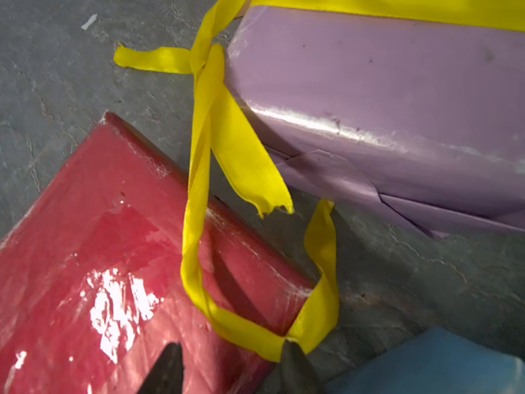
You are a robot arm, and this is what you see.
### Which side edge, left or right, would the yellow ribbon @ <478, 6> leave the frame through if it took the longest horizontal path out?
left

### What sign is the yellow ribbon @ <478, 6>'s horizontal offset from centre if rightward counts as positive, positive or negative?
positive

